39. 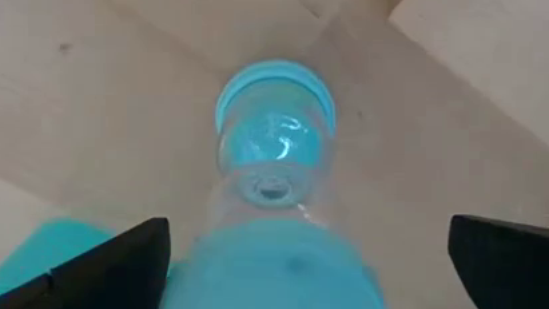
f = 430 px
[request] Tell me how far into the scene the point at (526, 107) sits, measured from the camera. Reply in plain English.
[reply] From where the picture was taken, the point at (526, 107) is about 163 millimeters away.
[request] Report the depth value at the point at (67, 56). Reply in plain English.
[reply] In this image, the depth of the point at (67, 56) is roughly 154 millimeters.
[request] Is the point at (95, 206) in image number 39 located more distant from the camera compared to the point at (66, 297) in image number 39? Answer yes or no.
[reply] yes
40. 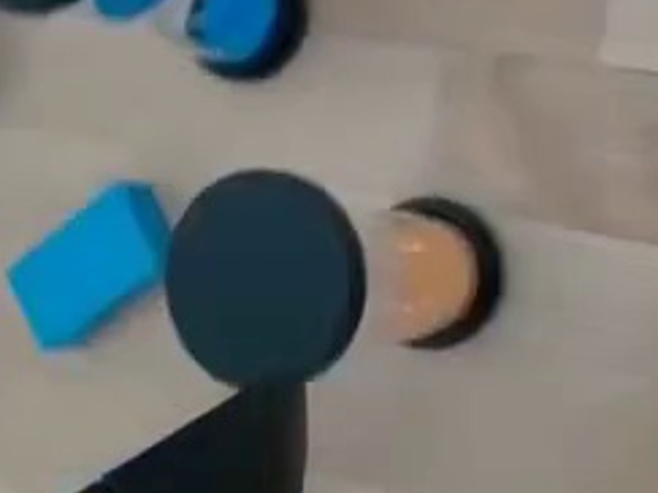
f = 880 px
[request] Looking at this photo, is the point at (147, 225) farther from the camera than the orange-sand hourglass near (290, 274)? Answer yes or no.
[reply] yes
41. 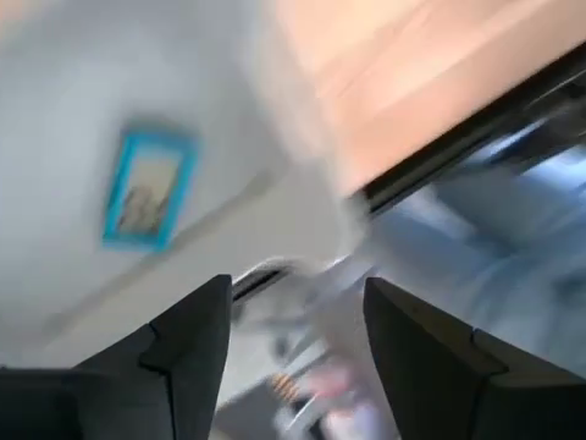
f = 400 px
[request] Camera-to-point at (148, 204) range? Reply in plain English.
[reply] The point at (148, 204) appears at a camera distance of 207 millimeters.
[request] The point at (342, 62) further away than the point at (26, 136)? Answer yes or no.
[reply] yes
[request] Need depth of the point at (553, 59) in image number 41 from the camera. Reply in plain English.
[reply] Judging by eye, the point at (553, 59) in image number 41 is 278 millimeters from the camera.
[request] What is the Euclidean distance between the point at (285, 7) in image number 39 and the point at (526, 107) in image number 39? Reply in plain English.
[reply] distance from the point at (285, 7) in image number 39 to the point at (526, 107) in image number 39 is roughly 98 millimeters
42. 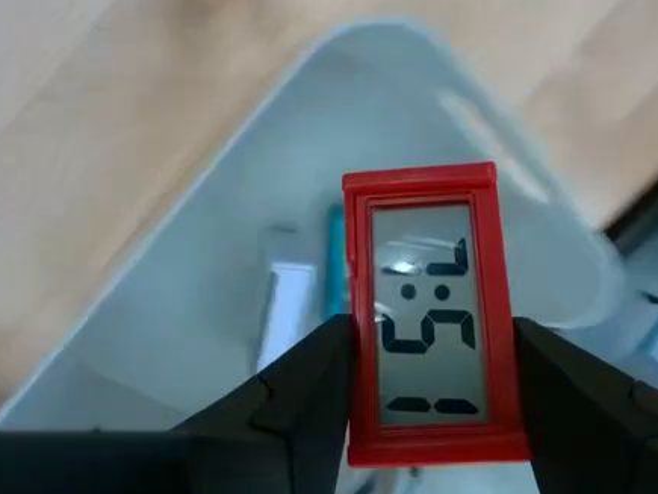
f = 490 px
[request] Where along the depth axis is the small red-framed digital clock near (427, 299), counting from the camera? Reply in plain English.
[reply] The distance between the lens and the small red-framed digital clock near (427, 299) is 101 millimeters.
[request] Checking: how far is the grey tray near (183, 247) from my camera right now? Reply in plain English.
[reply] The estimated depth of the grey tray near (183, 247) from the camera is 218 millimeters.
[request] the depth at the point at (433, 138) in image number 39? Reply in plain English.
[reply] In camera coordinates, the point at (433, 138) in image number 39 has a depth of 170 millimeters.
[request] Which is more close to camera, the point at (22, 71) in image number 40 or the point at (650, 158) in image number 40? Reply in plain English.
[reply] Between the point at (22, 71) in image number 40 and the point at (650, 158) in image number 40, the lens is nearest to the point at (650, 158) in image number 40.
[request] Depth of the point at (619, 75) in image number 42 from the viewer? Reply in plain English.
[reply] In camera coordinates, the point at (619, 75) in image number 42 has a depth of 225 millimeters.
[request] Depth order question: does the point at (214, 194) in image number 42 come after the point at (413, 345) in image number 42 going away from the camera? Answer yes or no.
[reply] yes
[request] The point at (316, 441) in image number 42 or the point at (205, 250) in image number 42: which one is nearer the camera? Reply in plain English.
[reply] Of the two, the point at (316, 441) in image number 42 and the point at (205, 250) in image number 42, the one nearest the camera is the point at (316, 441) in image number 42.
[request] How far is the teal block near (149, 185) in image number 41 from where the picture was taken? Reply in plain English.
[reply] In camera coordinates, the teal block near (149, 185) in image number 41 has a depth of 201 millimeters.
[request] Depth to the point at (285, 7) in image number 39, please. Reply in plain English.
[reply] The camera is separated from the point at (285, 7) in image number 39 by 145 millimeters.
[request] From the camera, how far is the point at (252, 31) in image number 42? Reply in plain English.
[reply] The point at (252, 31) in image number 42 sits 189 millimeters from the camera.
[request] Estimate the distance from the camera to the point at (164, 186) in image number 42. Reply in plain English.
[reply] From where the picture was taken, the point at (164, 186) in image number 42 is about 206 millimeters away.
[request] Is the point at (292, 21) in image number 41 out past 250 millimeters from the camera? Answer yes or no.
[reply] no
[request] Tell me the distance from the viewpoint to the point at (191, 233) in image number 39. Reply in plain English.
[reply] The camera's distance to the point at (191, 233) in image number 39 comes out to 195 millimeters.
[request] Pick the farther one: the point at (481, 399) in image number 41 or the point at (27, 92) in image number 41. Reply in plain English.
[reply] Between the point at (481, 399) in image number 41 and the point at (27, 92) in image number 41, the more distant from the lens is the point at (27, 92) in image number 41.
